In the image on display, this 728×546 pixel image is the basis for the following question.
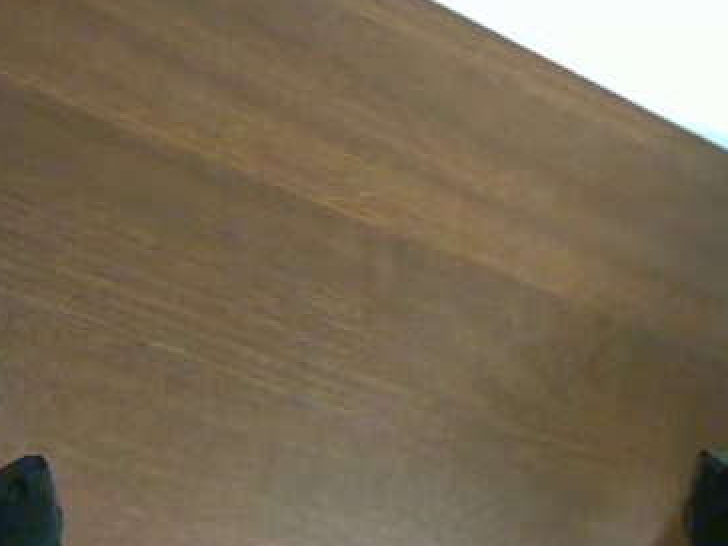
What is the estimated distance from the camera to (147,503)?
318 mm

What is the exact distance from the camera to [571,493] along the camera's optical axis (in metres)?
0.389

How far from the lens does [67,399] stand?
31.2cm

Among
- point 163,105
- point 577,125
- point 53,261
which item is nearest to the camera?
point 53,261

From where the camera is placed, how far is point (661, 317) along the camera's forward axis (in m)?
0.423

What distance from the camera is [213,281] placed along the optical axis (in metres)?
0.339

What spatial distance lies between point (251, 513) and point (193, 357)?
0.084m

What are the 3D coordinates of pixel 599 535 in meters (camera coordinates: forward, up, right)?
(0.392, -0.159, 0.143)

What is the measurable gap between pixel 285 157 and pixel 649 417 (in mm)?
280

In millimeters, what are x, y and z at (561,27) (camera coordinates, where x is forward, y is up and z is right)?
(385, 148, 119)

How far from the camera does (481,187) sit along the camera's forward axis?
15.47 inches

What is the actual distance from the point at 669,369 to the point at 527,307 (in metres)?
0.113

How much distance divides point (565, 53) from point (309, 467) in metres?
0.295

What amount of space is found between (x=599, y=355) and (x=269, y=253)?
0.215 meters

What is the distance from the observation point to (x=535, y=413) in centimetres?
38.7

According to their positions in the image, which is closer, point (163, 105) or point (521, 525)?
point (163, 105)

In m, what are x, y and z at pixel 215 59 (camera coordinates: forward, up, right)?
(0.352, 0.116, -0.081)

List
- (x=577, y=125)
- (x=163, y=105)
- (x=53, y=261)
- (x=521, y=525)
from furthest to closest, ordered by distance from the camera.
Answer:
(x=577, y=125), (x=521, y=525), (x=163, y=105), (x=53, y=261)

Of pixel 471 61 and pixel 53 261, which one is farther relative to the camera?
pixel 471 61

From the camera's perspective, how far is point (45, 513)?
9.4 centimetres

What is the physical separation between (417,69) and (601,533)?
0.991 ft

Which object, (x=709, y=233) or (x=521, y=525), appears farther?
(x=709, y=233)

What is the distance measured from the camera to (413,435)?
363 mm
